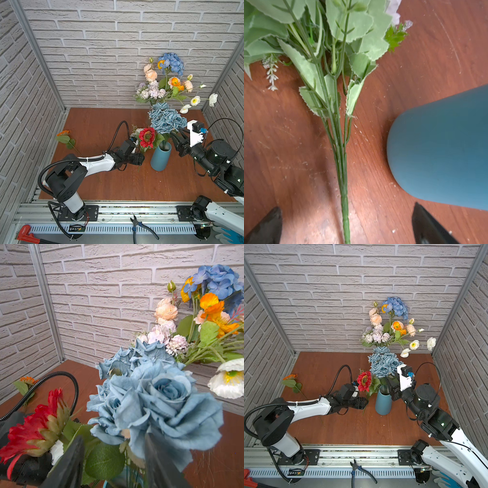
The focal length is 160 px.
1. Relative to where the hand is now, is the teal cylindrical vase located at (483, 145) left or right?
Right.
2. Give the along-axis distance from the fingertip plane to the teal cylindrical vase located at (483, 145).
20 millimetres.
